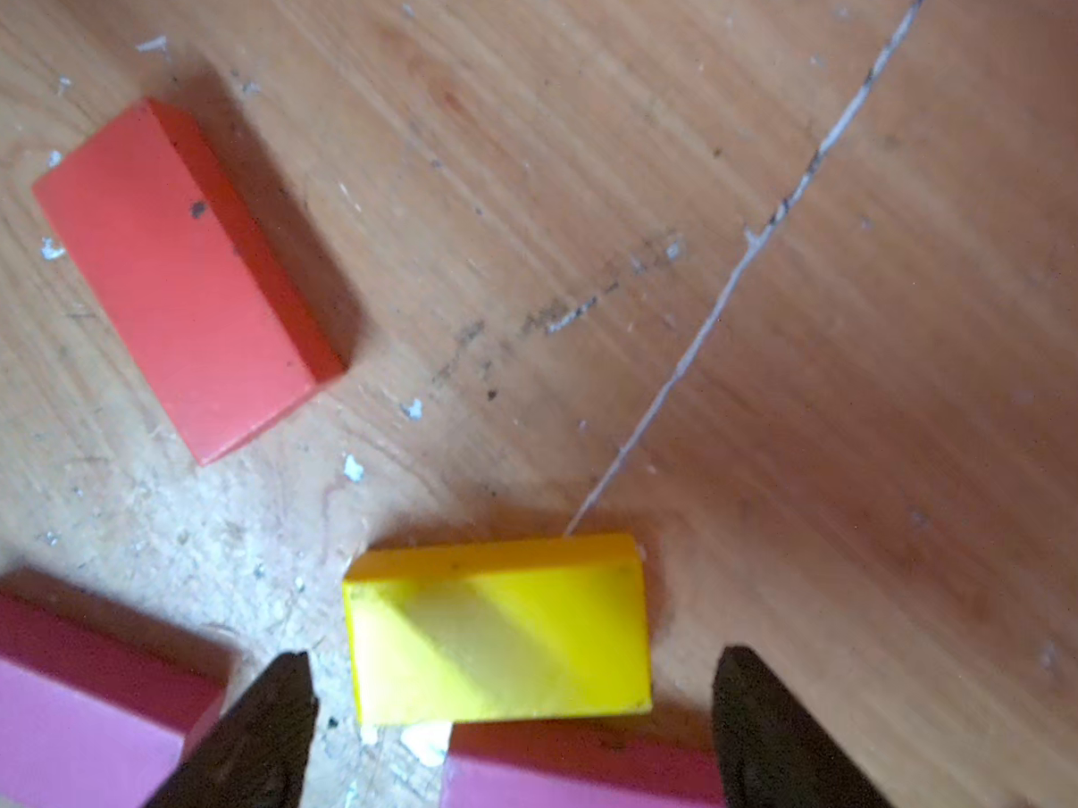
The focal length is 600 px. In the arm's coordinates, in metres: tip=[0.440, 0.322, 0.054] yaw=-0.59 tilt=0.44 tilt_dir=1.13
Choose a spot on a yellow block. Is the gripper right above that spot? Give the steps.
Yellow block: at (488, 631)
Spot straight below the gripper: (527, 622)
Gap right in the picture: about -0.008 m
Gap up in the picture: about -0.003 m
Picture right, in the arm's axes = (cos(yaw), sin(yaw)) = (cos(-0.59), sin(-0.59)) = (0.831, -0.556)
Picture up, in the arm's axes = (-sin(yaw), cos(yaw)) = (0.556, 0.831)
Move = gap right * picture right + gap up * picture up = -0.008 * (0.831, -0.556) + (-0.003) * (0.556, 0.831) = (-0.008, 0.002) m
Goal = tip + move = (0.440, 0.322) + (-0.008, 0.002) = (0.432, 0.324) m
Length of the move = sqrt((-0.008)^2 + 0.002^2) = 0.008 m
Lined up (within 0.02 m)? 0.008 < 0.02, so yes
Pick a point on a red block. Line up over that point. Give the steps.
Red block: at (154, 226)
Spot straight below the gripper: (527, 622)
Gap right in the picture: about -0.074 m
Gap up in the picture: about 0.071 m
Picture right, in the arm's axes = (cos(yaw), sin(yaw)) = (cos(-0.59), sin(-0.59)) = (0.831, -0.556)
Picture up, in the arm's axes = (-sin(yaw), cos(yaw)) = (0.556, 0.831)
Move = gap right * picture right + gap up * picture up = -0.074 * (0.831, -0.556) + 0.071 * (0.556, 0.831) = (-0.022, 0.100) m
Goal = tip + move = (0.440, 0.322) + (-0.022, 0.100) = (0.418, 0.422) m
Length of the move = sqrt((-0.022)^2 + 0.100^2) = 0.102 m
Lined up before moving (within 0.02 m)? 0.102 >= 0.02, so no
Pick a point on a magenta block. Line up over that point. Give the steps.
Magenta block: at (47, 713)
Spot straight below the gripper: (527, 622)
Gap right in the picture: about -0.100 m
Gap up in the picture: about -0.022 m
Picture right, in the arm's axes = (cos(yaw), sin(yaw)) = (cos(-0.59), sin(-0.59)) = (0.831, -0.556)
Picture up, in the arm's axes = (-sin(yaw), cos(yaw)) = (0.556, 0.831)
Move = gap right * picture right + gap up * picture up = -0.100 * (0.831, -0.556) + (-0.022) * (0.556, 0.831) = (-0.095, 0.037) m
Goal = tip + move = (0.440, 0.322) + (-0.095, 0.037) = (0.345, 0.359) m
Length of the move = sqrt((-0.095)^2 + 0.037^2) = 0.102 m
Lined up before moving (within 0.02 m)? 0.102 >= 0.02, so no
